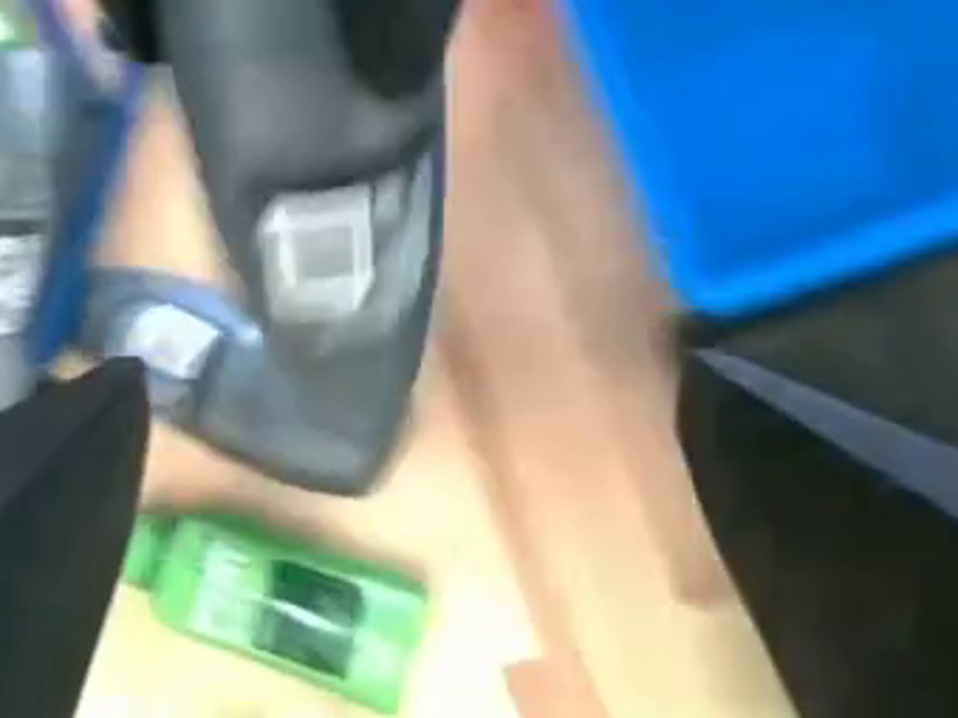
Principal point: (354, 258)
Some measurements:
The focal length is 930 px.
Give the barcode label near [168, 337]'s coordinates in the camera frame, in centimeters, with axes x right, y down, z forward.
(-5.3, 2.5, 27.0)
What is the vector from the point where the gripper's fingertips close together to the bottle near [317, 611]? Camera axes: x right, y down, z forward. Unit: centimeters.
(-2.0, 8.4, 15.3)
